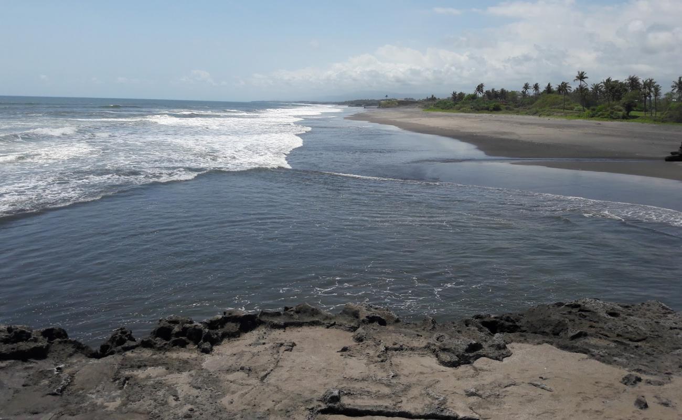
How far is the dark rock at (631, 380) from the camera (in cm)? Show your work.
Endpoints: (621, 379), (642, 379)
True span ≈ 22.3 cm
Apparent span = 642 − 621 = 21 px
Focal length ≈ 480 px
Depth = focal length × true span / apparent span = 480 × 22.3 / 21 = 509.7 cm
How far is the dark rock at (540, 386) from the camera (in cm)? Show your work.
Endpoints: (528, 382), (553, 391)
True span ≈ 28.1 cm
Apparent span = √((553 − 528)² + (391 − 382)²) = 27 px
Depth = focal length × true span / apparent span = 480 × 28.1 / 27 = 499.6 cm
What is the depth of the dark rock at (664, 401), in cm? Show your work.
Endpoints: (654, 397), (674, 404)
True span ≈ 21.3 cm
Apparent span = √((674 − 654)² + (404 − 397)²) = 21 px
Depth = focal length × true span / apparent span = 480 × 21.3 / 21 = 486.9 cm
